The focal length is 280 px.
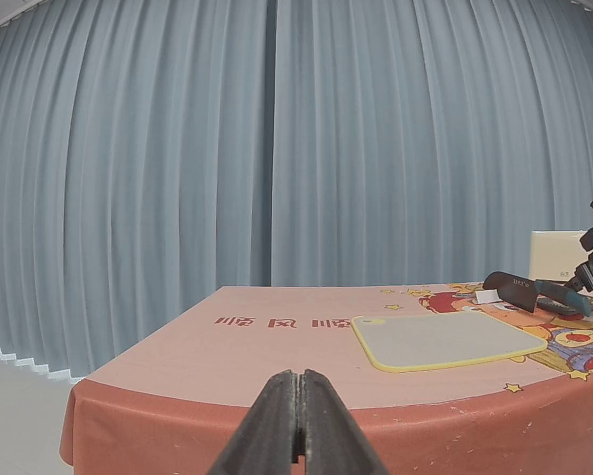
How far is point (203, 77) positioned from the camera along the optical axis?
1294mm

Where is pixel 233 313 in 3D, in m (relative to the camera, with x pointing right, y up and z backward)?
(-0.121, -0.147, -0.518)

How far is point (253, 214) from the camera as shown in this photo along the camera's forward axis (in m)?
1.252

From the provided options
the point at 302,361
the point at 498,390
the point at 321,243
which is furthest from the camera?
the point at 321,243

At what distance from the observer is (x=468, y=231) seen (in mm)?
1278

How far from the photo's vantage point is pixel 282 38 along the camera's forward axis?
126.2cm

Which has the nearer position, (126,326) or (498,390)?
(498,390)

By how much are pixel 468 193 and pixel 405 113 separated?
511mm

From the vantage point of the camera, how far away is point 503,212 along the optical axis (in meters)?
1.264

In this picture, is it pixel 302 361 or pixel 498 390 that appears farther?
pixel 302 361

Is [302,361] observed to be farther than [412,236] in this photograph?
No

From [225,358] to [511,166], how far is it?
5.403 feet

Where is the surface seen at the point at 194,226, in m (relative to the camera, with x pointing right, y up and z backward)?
(-0.494, 0.052, -1.293)

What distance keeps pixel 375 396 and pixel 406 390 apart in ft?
0.111

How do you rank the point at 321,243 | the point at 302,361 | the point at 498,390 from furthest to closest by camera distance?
the point at 321,243 > the point at 302,361 > the point at 498,390

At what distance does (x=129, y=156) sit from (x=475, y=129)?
71.86 inches

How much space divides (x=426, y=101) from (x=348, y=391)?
1454 mm

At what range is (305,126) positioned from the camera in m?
1.289

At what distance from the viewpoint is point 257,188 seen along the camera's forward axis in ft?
4.137

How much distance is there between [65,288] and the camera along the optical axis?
1.276 metres

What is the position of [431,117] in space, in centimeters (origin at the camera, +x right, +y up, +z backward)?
(68.8, 60.5, -126.3)

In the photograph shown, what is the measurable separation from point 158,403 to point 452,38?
1944mm

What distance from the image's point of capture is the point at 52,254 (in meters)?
1.280
